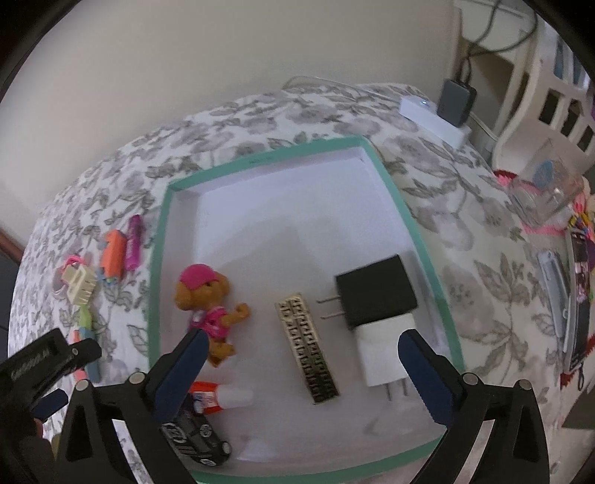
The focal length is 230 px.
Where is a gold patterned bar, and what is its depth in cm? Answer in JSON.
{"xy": [307, 348], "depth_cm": 14.9}
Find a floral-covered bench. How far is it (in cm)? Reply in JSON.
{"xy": [465, 223], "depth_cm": 19.5}
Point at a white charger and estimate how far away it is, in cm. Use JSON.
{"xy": [379, 346], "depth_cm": 13.4}
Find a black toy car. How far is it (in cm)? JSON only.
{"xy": [197, 439], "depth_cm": 10.9}
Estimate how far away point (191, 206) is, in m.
0.240
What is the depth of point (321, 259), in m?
0.193
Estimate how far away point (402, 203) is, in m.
0.178
